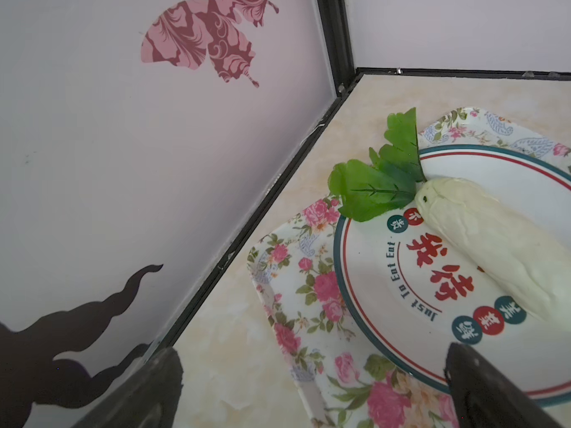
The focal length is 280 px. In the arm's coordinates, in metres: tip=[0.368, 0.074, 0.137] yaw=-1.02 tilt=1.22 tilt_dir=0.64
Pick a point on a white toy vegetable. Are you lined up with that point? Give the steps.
White toy vegetable: at (531, 265)
Spot straight below the gripper: (357, 420)
Error right in the picture ≈ 0.118 m
Error up in the picture ≈ 0.062 m
Picture right, in the arm's axes = (cos(yaw), sin(yaw)) = (cos(-1.02), sin(-1.02)) = (0.523, -0.852)
Picture up, in the arm's axes = (-sin(yaw), cos(yaw)) = (0.852, 0.523)
Move = error right · picture right + error up · picture up = 0.118 · (0.523, -0.852) + 0.062 · (0.852, 0.523) = (0.115, -0.068) m
Goal = tip + move = (0.368, 0.074) + (0.115, -0.068) = (0.483, 0.006) m
Distance to move = √(0.115² + (-0.068)²) = 0.134 m
Lined up (within 0.02 m)? 0.134 ≥ 0.02, so no
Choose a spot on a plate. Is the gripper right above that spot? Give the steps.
Plate: at (422, 298)
Spot straight below the gripper: (357, 420)
Error right in the picture ≈ 0.058 m
Error up in the picture ≈ 0.068 m
Picture right, in the arm's axes = (cos(yaw), sin(yaw)) = (cos(-1.02), sin(-1.02)) = (0.523, -0.852)
Picture up, in the arm's axes = (-sin(yaw), cos(yaw)) = (0.852, 0.523)
Move = error right · picture right + error up · picture up = 0.058 · (0.523, -0.852) + 0.068 · (0.852, 0.523) = (0.088, -0.014) m
Goal = tip + move = (0.368, 0.074) + (0.088, -0.014) = (0.456, 0.060) m
Distance to move = √(0.088² + (-0.014)²) = 0.089 m
Lined up (within 0.02 m)? 0.089 ≥ 0.02, so no
